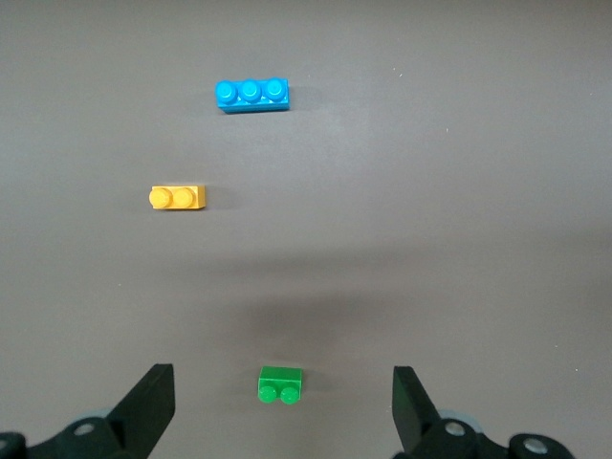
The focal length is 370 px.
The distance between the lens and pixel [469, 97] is 52.8 cm.
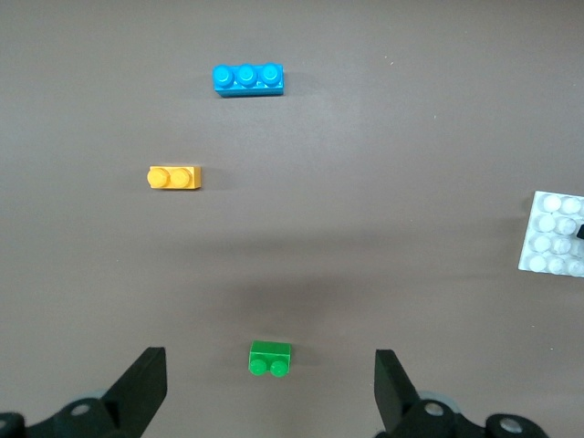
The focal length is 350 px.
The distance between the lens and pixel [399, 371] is 13.0 cm.
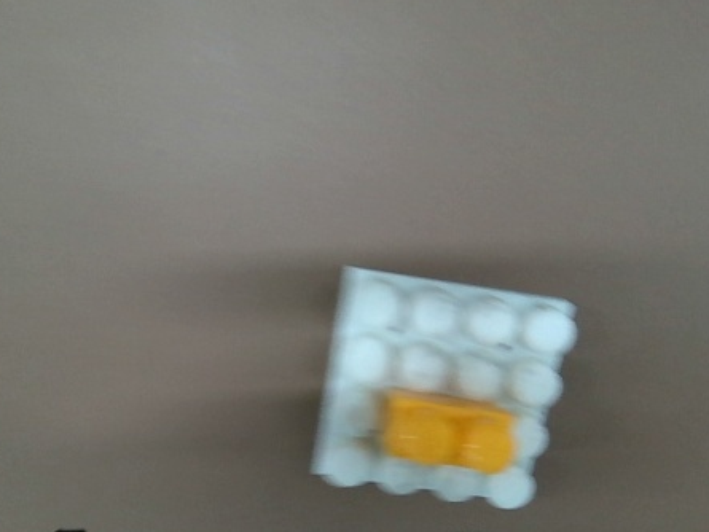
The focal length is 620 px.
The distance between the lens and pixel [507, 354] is 35.5 cm.
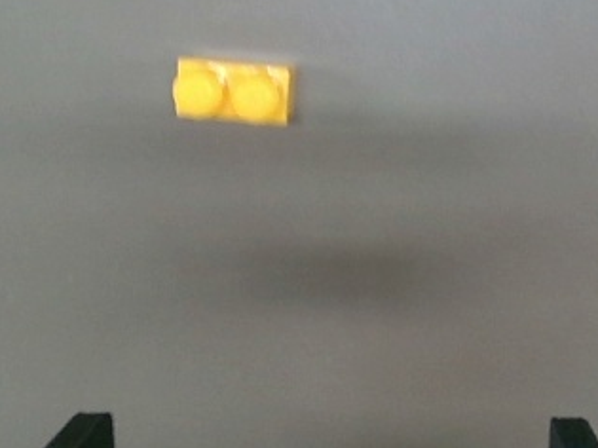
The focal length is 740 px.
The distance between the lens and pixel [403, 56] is 43.5 cm.
